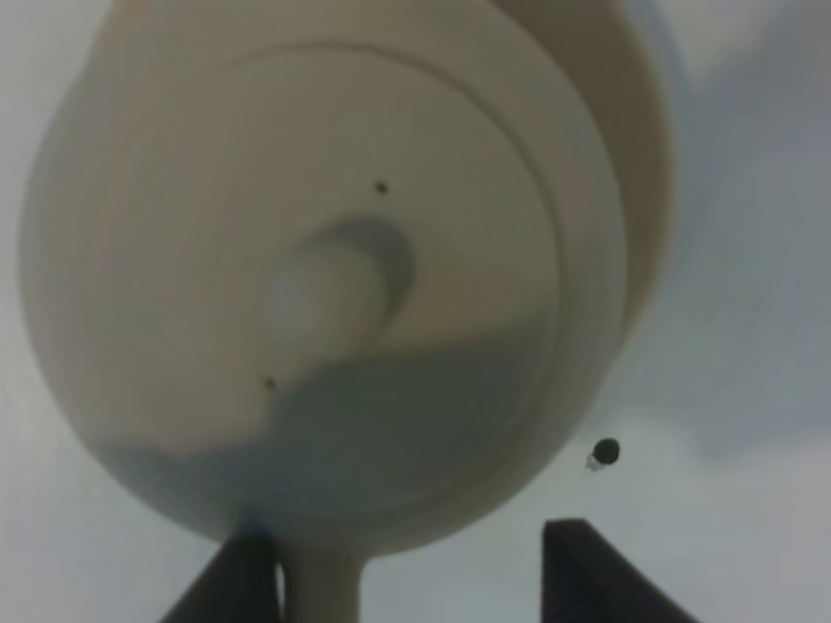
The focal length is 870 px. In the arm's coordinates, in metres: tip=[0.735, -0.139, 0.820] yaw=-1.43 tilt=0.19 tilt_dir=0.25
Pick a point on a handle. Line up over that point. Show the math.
Handle: pixel (324, 622)
Where the gripper would land: (381, 429)
Offset right in the image ≈ -0.009 m
Offset up in the image ≈ -0.007 m
Image right, in the arm's axes = (cos(yaw), sin(yaw)) = (cos(-1.43), sin(-1.43)) = (0.140, -0.990)
Image up, in the arm's axes = (-sin(yaw), cos(yaw)) = (0.990, 0.140)
Move = offset right * image right + offset up * image up = -0.009 * (0.140, -0.990) + (-0.007) * (0.990, 0.140) = (-0.008, 0.008) m
Target = tip + move = (0.735, -0.139) + (-0.008, 0.008) = (0.727, -0.131) m
Distance to move = sqrt((-0.008)^2 + 0.008^2) = 0.011 m
Lined up to begin with (within 0.02 m)? 0.011 < 0.02, so yes
